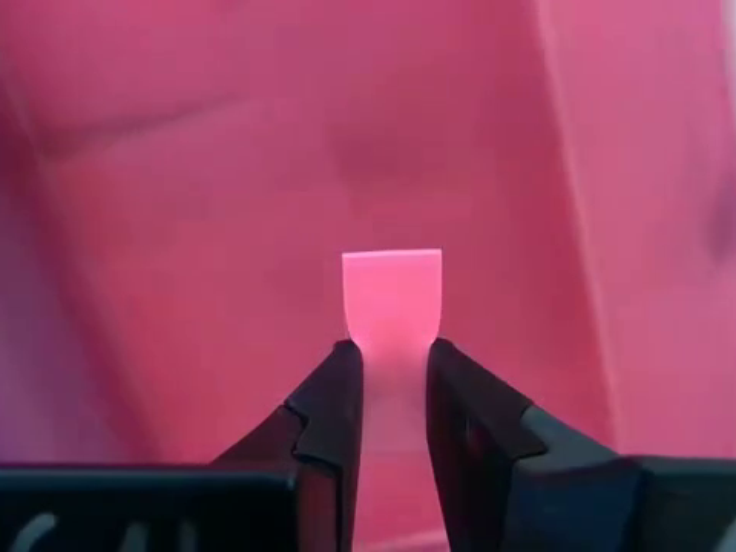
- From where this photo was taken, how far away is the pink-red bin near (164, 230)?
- 167 mm.
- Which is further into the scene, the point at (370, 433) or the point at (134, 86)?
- The point at (134, 86).
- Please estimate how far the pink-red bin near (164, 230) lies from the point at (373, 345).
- 99 mm.
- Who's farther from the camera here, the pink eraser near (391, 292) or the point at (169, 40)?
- The point at (169, 40).
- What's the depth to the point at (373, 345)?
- 105 mm.
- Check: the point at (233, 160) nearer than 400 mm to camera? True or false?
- True.
